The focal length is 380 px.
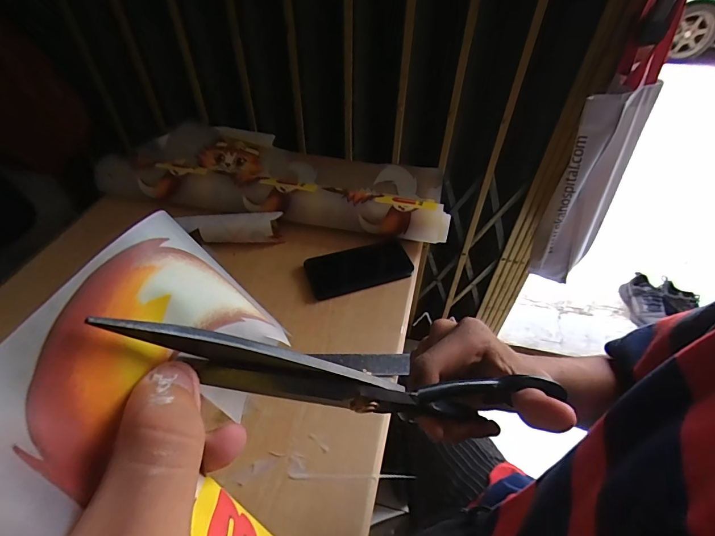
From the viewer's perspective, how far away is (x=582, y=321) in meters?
1.456

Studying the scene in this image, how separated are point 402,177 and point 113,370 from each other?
2.144 feet

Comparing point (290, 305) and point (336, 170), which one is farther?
point (336, 170)

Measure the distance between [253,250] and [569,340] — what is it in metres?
1.258

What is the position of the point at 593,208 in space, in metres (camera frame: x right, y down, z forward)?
(0.451, -0.114, 0.733)

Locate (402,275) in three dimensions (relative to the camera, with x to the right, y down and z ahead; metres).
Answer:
(0.067, 0.011, 0.568)

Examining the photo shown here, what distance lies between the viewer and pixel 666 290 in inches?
57.88

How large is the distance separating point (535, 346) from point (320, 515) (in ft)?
3.990

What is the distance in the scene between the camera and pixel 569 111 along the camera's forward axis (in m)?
0.743

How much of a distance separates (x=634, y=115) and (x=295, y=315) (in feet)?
2.110

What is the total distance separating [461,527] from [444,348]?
30.8 centimetres

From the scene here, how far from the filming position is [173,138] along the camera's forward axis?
738 millimetres

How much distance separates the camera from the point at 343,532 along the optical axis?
1.171 feet

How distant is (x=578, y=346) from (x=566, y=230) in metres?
0.818

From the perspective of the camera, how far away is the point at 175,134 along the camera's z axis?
29.07 inches

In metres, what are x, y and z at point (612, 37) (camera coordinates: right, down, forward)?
(0.413, -0.374, 0.619)

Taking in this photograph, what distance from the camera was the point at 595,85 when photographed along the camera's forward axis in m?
0.690

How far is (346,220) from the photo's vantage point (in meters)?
0.605

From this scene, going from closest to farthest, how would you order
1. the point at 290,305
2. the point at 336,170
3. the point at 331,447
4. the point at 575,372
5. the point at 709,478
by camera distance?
the point at 709,478 < the point at 575,372 < the point at 331,447 < the point at 290,305 < the point at 336,170

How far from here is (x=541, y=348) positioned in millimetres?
1371

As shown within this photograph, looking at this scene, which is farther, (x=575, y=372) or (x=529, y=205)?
(x=529, y=205)

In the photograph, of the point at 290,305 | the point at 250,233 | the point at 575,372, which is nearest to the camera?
the point at 575,372

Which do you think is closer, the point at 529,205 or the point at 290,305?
the point at 290,305
